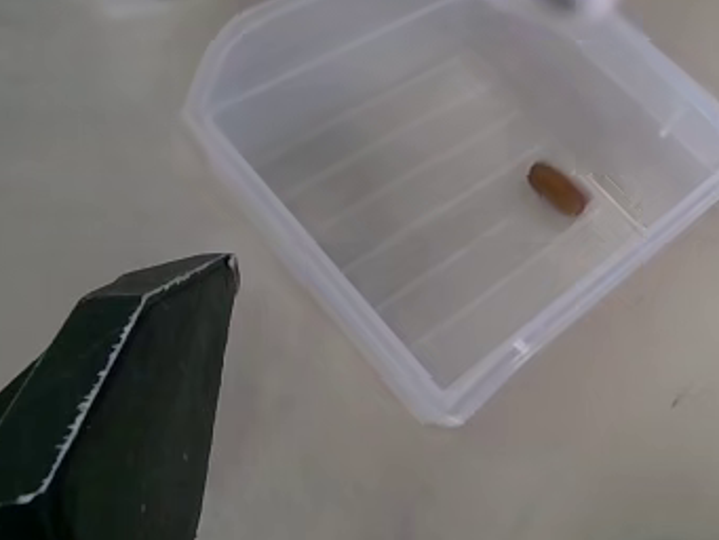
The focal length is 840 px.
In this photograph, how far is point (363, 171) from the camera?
230 millimetres

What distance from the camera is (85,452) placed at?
6.4 cm

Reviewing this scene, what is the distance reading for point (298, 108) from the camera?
0.236 meters

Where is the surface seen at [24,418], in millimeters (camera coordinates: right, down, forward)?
(-25, 11, 66)

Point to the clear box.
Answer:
[275,159]

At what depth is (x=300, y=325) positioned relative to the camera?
20.3 centimetres

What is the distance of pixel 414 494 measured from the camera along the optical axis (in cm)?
18.8

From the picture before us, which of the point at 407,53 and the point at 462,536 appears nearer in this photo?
the point at 462,536

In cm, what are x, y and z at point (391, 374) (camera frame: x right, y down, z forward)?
(0.8, 2.5, 20.0)

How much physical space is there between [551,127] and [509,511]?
119 millimetres

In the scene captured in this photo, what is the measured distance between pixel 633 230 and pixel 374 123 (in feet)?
0.267

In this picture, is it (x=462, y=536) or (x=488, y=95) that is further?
(x=488, y=95)

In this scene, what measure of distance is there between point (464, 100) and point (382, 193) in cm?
4.6

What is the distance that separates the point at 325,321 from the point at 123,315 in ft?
0.426

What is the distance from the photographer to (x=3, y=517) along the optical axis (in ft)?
0.198

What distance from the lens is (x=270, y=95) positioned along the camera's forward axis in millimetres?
237

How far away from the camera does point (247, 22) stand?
0.248 metres
